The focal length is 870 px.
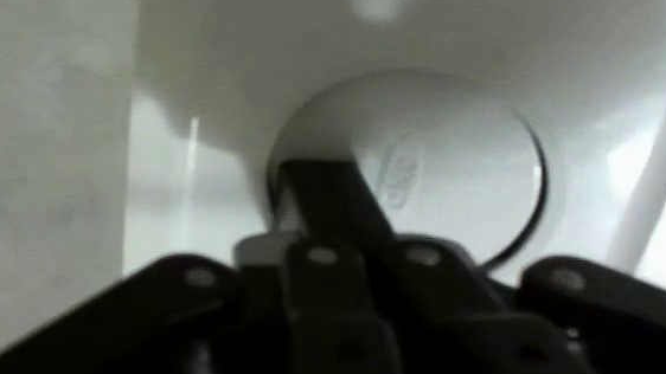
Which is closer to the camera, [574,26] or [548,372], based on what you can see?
[548,372]

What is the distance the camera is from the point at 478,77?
0.559 ft

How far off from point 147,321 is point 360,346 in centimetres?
2.7

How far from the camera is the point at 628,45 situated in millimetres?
170

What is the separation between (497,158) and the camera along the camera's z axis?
178 millimetres

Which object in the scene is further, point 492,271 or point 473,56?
point 492,271

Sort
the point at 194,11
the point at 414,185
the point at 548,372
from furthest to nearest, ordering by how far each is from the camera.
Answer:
the point at 414,185
the point at 194,11
the point at 548,372

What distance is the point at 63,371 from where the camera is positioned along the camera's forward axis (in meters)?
0.098

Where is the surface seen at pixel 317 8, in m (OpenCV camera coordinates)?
(-0.003, -0.033, 0.160)

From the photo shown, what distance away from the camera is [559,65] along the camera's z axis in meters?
0.171

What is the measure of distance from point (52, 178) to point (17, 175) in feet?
0.050

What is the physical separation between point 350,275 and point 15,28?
23.5 cm

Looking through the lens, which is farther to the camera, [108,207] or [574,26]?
[108,207]

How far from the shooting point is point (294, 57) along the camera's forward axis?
165mm

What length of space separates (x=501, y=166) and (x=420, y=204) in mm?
17

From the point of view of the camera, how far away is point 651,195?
184 millimetres

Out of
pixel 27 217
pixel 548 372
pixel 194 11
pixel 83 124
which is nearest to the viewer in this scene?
pixel 548 372

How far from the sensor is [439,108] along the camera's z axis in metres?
0.172

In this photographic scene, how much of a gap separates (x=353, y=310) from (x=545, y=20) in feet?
0.260

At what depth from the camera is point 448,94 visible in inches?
6.74

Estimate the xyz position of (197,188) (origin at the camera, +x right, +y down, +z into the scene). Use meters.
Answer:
(-0.027, 0.000, 0.175)

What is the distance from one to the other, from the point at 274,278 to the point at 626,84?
0.270 feet

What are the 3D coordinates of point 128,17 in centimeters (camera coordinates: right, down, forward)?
(-7.6, -6.4, 31.6)
